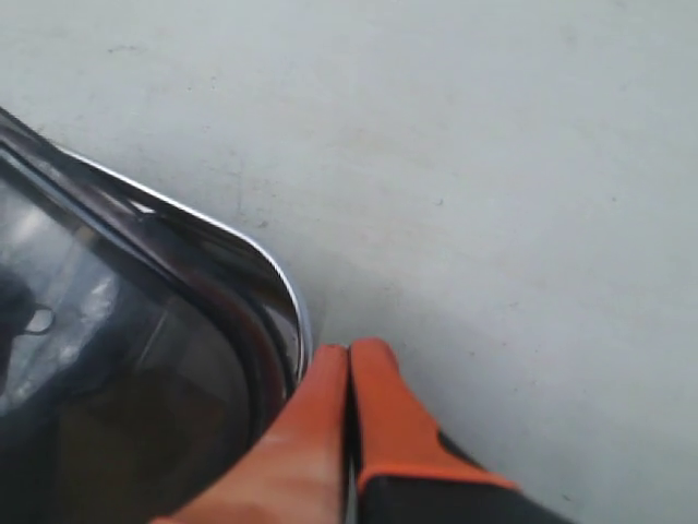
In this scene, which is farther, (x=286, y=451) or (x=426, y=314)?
(x=426, y=314)

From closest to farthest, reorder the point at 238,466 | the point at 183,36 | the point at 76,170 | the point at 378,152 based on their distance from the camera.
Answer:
the point at 238,466, the point at 76,170, the point at 378,152, the point at 183,36

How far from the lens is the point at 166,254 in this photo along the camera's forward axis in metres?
0.181

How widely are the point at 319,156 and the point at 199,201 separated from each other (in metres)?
0.052

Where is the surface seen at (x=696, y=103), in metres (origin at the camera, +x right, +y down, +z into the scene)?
(0.128, -0.050, 0.200)

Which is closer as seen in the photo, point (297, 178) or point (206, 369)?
point (206, 369)

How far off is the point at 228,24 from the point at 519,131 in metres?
0.132

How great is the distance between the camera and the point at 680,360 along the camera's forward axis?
0.590ft

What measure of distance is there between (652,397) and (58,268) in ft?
0.685

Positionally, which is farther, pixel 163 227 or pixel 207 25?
pixel 207 25

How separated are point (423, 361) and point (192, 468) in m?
0.086

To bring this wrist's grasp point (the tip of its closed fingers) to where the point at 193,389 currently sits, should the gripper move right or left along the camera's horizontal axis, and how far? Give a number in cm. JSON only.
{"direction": "left", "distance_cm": 5.5}

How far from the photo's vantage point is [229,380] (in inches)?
7.30

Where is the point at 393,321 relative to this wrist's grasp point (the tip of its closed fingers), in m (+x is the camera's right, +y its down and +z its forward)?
(0.015, -0.004, 0.075)

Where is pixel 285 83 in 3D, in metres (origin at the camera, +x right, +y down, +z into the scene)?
(-0.026, -0.065, 0.225)

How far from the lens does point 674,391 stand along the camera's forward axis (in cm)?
17.8

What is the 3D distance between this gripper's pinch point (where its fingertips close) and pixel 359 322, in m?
0.077

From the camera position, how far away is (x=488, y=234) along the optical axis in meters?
0.198

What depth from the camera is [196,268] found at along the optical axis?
0.181 m

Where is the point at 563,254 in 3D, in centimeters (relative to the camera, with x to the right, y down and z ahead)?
(7.7, 0.5, 19.3)

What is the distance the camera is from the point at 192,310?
0.189 m

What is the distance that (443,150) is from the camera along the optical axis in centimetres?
20.9

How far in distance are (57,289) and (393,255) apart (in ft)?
0.399

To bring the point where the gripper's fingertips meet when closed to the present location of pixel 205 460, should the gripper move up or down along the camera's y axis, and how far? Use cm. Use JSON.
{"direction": "down", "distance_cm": 4.0}

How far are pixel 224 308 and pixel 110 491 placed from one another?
7.2 centimetres

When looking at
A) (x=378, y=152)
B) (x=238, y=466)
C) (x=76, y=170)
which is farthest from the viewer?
(x=378, y=152)

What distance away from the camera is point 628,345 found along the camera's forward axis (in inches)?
7.21
